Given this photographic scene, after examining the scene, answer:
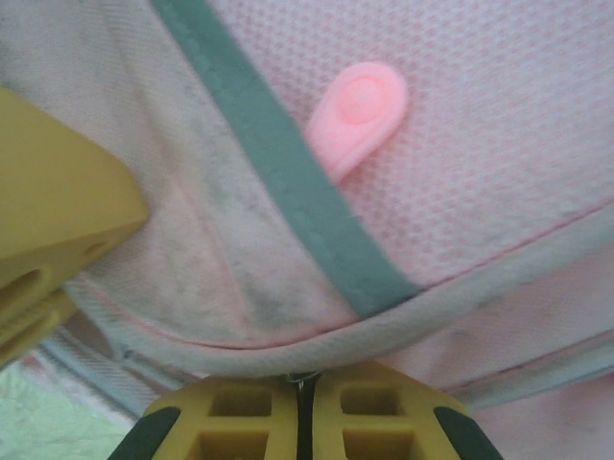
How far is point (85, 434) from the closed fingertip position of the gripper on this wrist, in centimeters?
15.6

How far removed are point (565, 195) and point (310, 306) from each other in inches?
1.62

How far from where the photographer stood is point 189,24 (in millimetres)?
72

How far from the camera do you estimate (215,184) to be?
0.07 metres

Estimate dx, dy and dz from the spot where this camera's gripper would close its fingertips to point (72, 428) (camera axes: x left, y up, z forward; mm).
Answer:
(116, -66, 92)

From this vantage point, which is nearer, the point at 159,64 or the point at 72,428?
the point at 159,64

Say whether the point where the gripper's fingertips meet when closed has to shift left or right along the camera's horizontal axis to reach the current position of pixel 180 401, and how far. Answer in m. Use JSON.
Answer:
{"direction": "left", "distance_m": 0.022}

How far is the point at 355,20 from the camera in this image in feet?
0.20

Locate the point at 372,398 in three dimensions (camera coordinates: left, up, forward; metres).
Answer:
(-0.013, -0.033, 0.072)

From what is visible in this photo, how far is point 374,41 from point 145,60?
1.73 inches

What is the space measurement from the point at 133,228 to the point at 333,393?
0.05m

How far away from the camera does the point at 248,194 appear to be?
6.4 centimetres

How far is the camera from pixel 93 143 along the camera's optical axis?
0.07 meters

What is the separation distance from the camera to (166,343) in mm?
69

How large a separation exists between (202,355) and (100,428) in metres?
0.16

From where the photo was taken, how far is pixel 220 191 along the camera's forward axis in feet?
0.21

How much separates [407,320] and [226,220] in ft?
0.11

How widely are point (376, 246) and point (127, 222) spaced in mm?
42

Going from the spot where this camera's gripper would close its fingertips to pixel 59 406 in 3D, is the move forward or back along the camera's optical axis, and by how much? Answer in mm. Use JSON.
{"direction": "forward", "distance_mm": 96}

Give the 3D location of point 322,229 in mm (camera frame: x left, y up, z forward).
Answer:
(-3, 0, 61)

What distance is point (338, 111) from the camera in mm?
62

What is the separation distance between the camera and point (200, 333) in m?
0.07

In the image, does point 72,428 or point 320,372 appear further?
point 72,428

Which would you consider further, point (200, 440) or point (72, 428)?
point (72, 428)

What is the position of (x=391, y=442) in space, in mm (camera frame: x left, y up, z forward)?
(-14, -34, 59)
